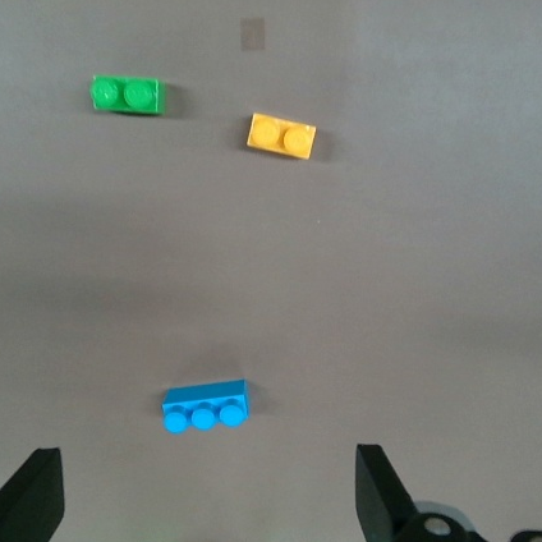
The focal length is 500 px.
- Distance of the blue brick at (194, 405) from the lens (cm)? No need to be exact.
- 56cm
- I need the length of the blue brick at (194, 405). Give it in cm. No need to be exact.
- 9cm
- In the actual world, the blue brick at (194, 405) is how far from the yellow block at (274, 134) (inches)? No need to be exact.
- 12in
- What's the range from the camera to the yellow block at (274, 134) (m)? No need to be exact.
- 0.47m
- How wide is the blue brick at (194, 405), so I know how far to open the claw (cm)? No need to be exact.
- 5cm
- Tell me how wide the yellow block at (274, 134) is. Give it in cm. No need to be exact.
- 3cm
